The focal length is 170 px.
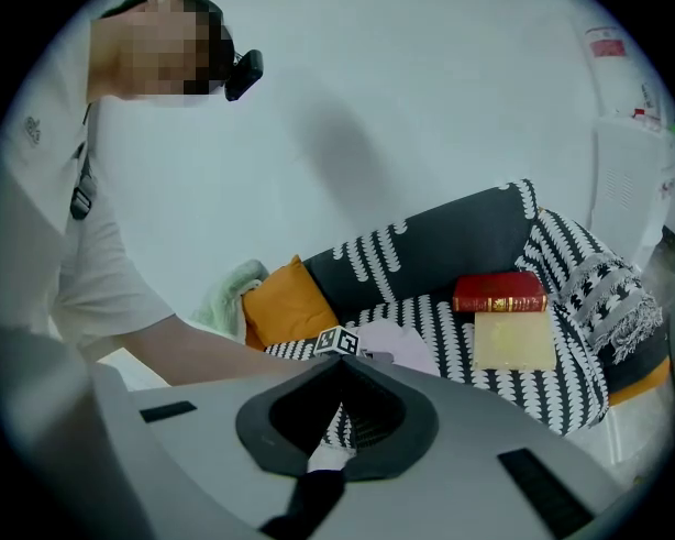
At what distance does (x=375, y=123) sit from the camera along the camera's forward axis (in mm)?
402

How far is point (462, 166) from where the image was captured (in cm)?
40.6

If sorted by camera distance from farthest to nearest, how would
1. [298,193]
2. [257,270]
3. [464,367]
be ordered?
[257,270], [298,193], [464,367]

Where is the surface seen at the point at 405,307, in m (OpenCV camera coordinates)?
(0.277, 0.153, 0.642)

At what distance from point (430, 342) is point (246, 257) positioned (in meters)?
0.95

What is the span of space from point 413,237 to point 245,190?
699 millimetres

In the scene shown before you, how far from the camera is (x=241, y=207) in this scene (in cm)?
67.5

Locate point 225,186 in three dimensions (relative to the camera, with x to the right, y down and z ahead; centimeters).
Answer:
(-49.8, -37.4, 62.0)

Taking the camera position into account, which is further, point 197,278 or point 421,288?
point 197,278

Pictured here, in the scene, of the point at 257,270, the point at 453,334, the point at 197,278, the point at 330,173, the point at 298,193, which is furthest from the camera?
the point at 197,278

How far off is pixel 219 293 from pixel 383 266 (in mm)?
734

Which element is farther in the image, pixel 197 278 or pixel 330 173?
pixel 197 278

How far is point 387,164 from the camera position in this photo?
472 mm

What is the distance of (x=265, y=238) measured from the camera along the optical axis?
75.6 centimetres

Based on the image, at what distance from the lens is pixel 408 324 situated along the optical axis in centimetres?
56.9

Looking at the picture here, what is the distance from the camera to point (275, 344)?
898mm

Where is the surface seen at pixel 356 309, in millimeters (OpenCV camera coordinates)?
(92, 190, 781)

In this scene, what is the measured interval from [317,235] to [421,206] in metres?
0.42

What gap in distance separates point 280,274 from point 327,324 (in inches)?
12.06

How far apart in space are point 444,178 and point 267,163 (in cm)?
62.5

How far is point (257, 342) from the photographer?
34.26 inches

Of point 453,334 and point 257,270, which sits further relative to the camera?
point 257,270

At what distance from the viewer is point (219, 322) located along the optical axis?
0.63 meters
